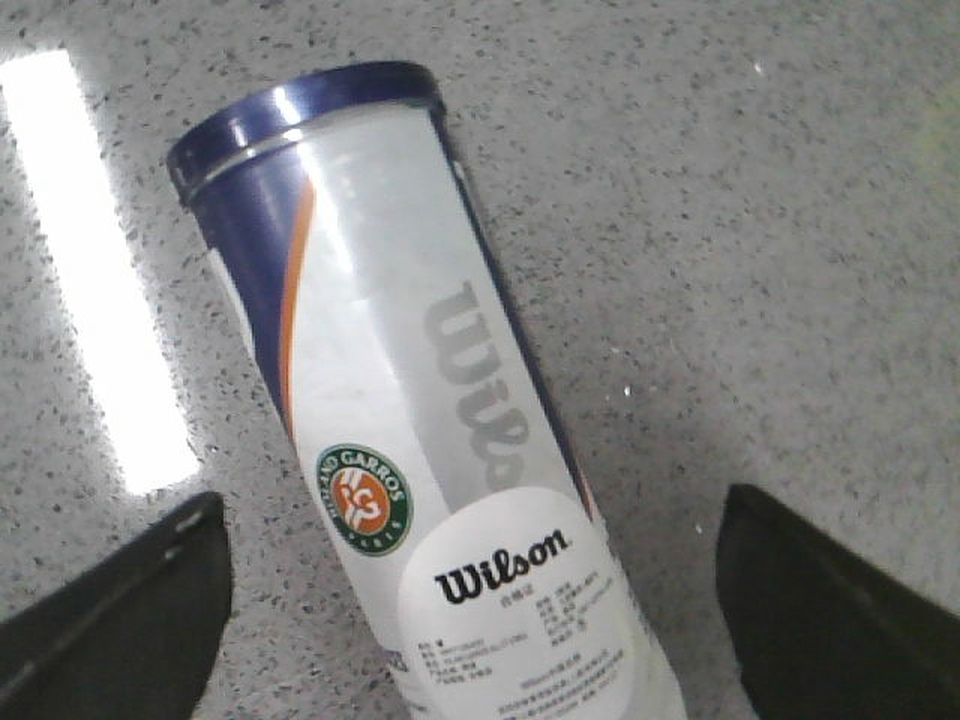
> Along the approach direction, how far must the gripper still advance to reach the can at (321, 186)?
0.081 meters
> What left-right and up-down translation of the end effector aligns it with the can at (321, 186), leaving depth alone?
0.040 meters to the left and 0.044 meters up
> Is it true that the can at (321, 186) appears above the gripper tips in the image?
yes
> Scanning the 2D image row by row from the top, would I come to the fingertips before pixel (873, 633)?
yes
